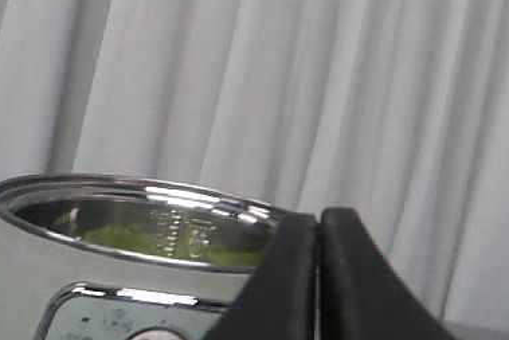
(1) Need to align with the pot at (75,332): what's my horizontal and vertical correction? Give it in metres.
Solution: 0.116 to the left / 0.166 down
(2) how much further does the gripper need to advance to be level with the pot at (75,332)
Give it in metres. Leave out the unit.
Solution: 0.169
